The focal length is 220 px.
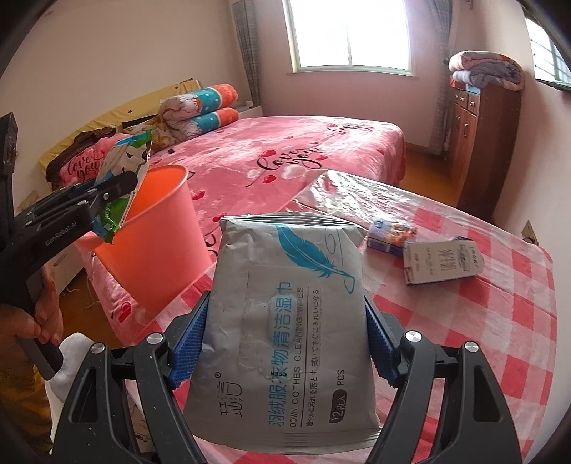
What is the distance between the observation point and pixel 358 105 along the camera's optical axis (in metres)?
2.070

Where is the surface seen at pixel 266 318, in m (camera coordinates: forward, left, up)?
(0.092, 0.009, -0.036)

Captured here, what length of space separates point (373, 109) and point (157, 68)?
2404 millimetres

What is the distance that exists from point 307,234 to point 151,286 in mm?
276

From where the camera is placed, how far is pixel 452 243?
238mm

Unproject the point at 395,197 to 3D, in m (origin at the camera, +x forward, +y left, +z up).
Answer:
(0.401, -0.217, 0.078)

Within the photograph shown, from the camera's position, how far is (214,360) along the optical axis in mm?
80

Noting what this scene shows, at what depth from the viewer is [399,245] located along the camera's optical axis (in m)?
0.285

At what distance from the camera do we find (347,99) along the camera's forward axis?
6.834 feet

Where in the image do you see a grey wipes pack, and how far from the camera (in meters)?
[289, 321], 0.091 meters

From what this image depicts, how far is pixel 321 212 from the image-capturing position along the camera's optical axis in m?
0.394

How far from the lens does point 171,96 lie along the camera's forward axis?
169.4cm

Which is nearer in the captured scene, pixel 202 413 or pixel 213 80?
pixel 202 413

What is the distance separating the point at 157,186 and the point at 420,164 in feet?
6.988

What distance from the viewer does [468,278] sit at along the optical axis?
0.789ft

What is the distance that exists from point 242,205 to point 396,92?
2214mm

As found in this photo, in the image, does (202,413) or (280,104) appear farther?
(280,104)

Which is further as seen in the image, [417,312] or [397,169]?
[397,169]
